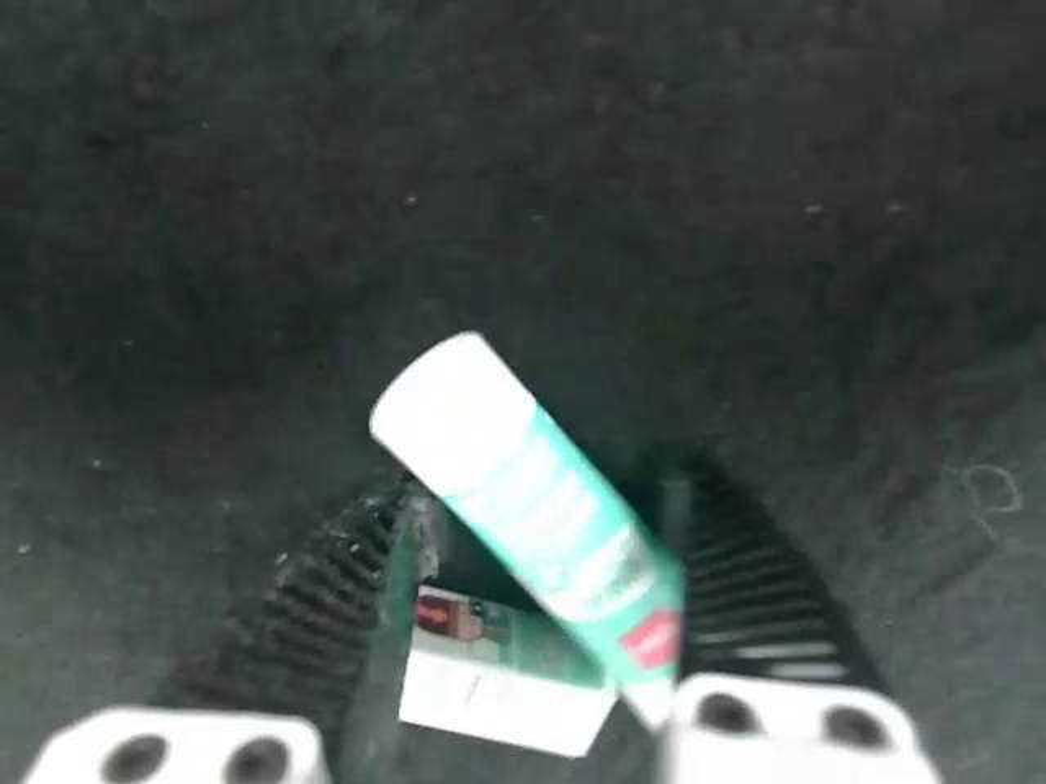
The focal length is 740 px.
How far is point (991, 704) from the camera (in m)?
0.147
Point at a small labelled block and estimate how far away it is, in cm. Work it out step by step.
Pixel: (489, 678)
Endpoints: (496, 741), (524, 613)
Apparent size = √((524 - 496)² + (741 - 613)²) = 131 px
Physical size ≈ 2.2 cm
Distance from the camera = focal length · physical size / apparent size = 740 · 2.2 / 131 = 12.4 cm
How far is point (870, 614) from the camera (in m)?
0.137
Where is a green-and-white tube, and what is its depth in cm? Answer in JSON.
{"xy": [489, 441], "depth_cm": 11.4}
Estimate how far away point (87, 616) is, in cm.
13.5
